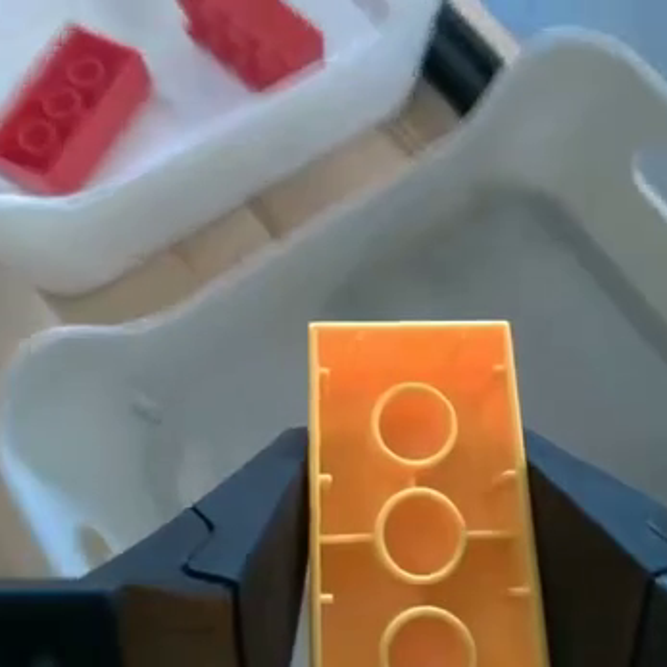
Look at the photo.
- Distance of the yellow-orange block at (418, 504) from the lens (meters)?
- 0.091 m
